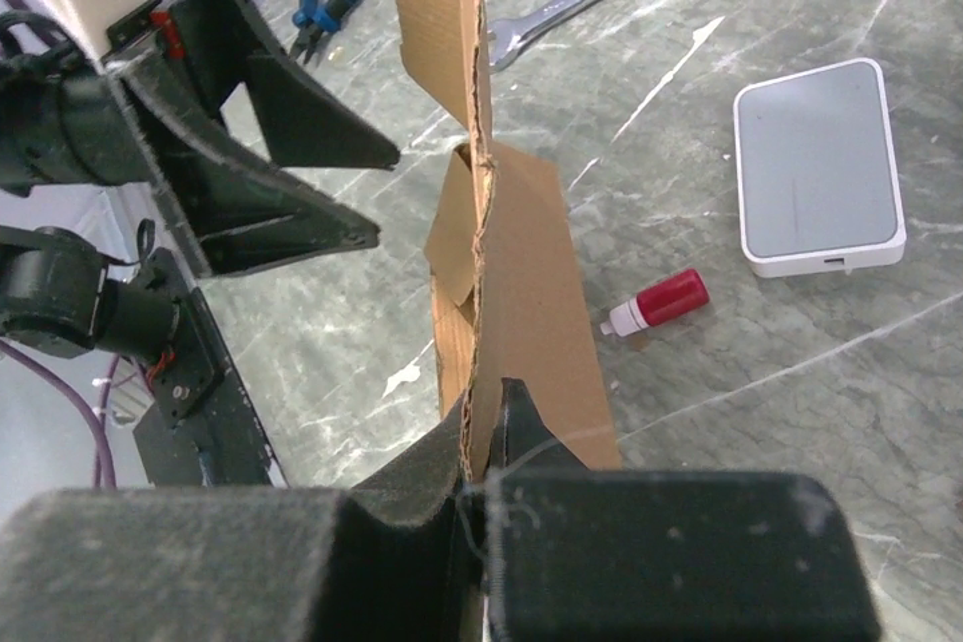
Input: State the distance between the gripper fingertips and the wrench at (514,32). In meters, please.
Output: 0.369 m
